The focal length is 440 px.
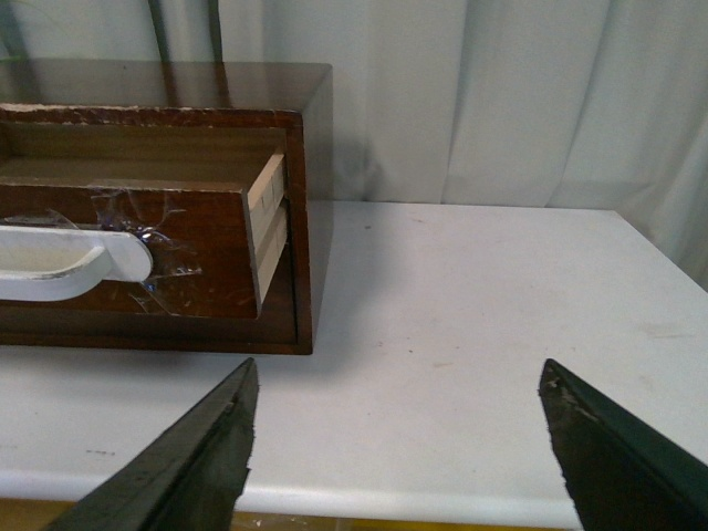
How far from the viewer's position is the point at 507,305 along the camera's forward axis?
1.543ft

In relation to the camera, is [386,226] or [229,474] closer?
[229,474]

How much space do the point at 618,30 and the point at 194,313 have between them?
58.8 centimetres

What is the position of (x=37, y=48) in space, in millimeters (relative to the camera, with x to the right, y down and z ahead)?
(-410, -288, 564)

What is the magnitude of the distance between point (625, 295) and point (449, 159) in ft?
0.946

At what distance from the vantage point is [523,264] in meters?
0.541

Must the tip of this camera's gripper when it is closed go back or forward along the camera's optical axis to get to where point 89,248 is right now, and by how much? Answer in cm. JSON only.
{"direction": "forward", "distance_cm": 12.4}

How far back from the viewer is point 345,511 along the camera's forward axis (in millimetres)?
285

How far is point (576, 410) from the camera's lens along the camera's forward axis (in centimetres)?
8.3

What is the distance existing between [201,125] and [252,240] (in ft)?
0.359

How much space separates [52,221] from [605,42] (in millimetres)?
614

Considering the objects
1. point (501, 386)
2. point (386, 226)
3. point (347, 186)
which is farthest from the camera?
point (347, 186)

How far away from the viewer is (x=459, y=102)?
58.1 cm

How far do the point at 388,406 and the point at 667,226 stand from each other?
0.552 metres

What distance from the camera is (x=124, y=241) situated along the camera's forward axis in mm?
221

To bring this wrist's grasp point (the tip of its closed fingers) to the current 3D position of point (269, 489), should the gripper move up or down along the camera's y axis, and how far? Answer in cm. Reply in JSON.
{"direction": "down", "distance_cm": 12.2}

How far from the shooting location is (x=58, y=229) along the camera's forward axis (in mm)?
223

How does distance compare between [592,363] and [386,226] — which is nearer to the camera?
[592,363]

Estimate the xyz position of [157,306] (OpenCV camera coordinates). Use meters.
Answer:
(-0.111, 0.021, 0.248)

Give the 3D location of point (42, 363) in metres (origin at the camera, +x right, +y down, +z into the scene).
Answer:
(-0.273, 0.081, 0.382)

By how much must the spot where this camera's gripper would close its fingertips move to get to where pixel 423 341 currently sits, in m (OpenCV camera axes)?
(0.057, 0.044, 0.318)

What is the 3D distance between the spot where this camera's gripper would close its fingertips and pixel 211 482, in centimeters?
4.3

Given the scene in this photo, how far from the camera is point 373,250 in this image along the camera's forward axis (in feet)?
1.847

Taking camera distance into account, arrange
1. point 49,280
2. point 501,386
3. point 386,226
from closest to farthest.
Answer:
point 49,280
point 501,386
point 386,226

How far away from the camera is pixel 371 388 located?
36.6 cm

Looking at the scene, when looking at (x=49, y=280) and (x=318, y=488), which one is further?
(x=318, y=488)

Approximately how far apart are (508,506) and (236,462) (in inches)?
10.12
